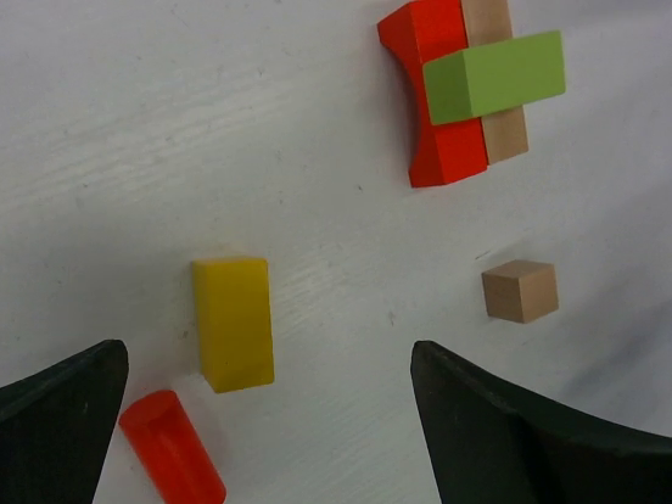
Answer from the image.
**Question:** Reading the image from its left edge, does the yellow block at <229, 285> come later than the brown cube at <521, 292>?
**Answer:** no

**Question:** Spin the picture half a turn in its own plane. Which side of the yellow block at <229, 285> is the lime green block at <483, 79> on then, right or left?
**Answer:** left

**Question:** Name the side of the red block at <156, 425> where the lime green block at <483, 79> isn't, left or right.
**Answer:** left

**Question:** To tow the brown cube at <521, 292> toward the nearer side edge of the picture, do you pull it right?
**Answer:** yes

